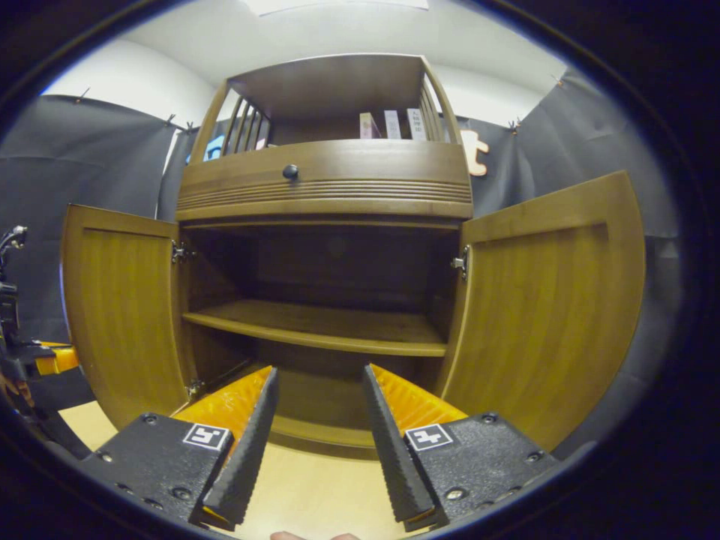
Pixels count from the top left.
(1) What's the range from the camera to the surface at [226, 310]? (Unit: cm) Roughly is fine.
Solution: 49 centimeters
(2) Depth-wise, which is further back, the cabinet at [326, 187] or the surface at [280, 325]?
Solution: the surface at [280, 325]
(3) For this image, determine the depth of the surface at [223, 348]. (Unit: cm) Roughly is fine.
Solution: 54 centimeters
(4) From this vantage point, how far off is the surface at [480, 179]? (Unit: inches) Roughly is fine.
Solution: 36 inches
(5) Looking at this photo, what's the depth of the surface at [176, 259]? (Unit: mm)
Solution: 373 millimeters
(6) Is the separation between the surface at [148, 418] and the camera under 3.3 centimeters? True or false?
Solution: false
